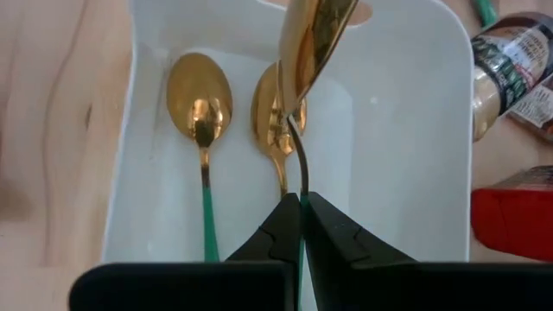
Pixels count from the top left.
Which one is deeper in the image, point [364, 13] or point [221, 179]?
It would be point [221, 179].

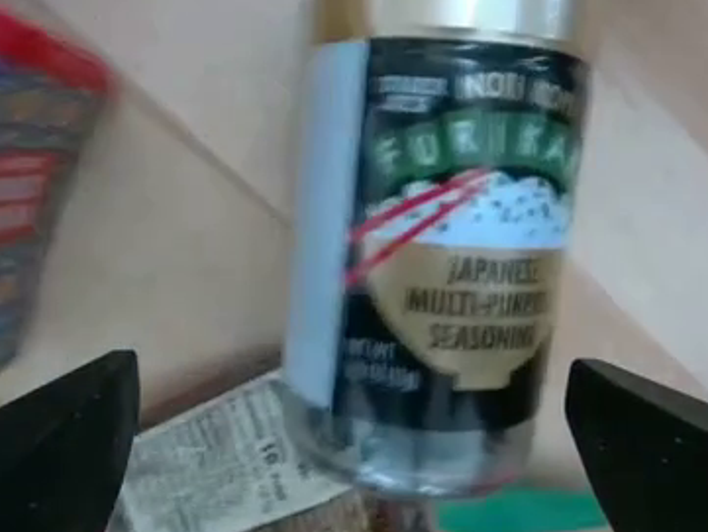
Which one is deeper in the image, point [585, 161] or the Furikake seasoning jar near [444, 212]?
It would be point [585, 161].

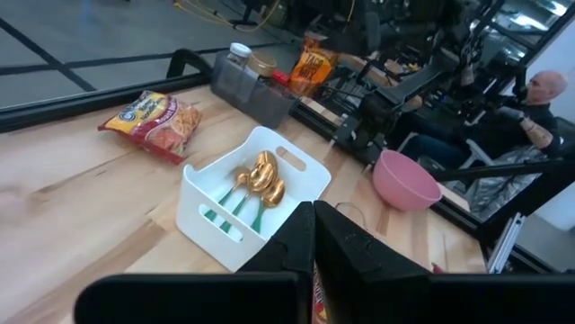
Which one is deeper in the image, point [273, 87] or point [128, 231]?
It would be point [273, 87].

